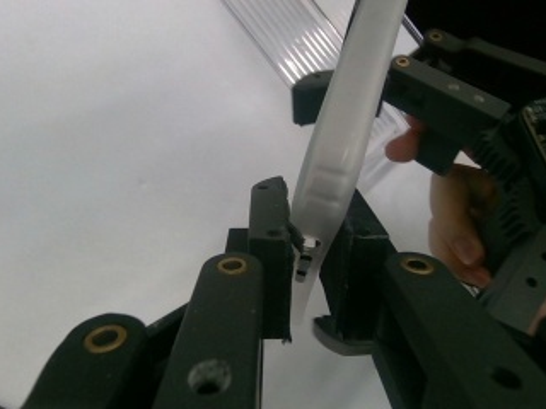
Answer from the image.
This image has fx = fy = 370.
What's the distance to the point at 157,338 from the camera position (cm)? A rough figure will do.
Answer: 7 centimeters.
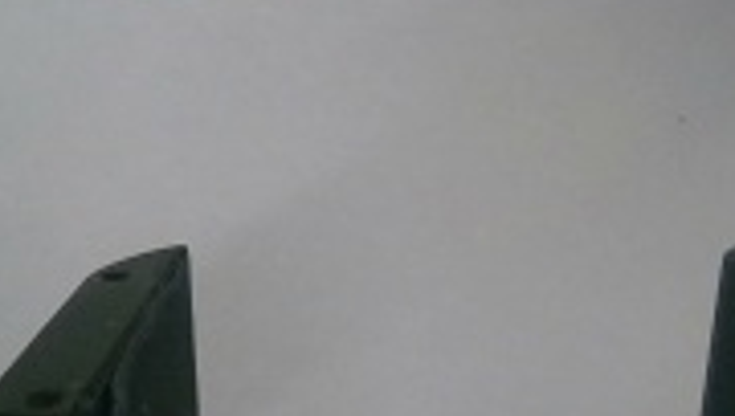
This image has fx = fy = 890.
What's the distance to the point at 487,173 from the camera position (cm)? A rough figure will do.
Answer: 22 centimeters.
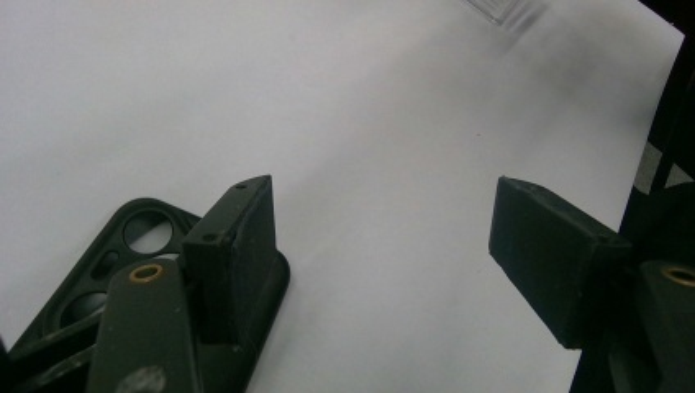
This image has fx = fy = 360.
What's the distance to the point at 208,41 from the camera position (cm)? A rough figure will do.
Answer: 21 centimeters.
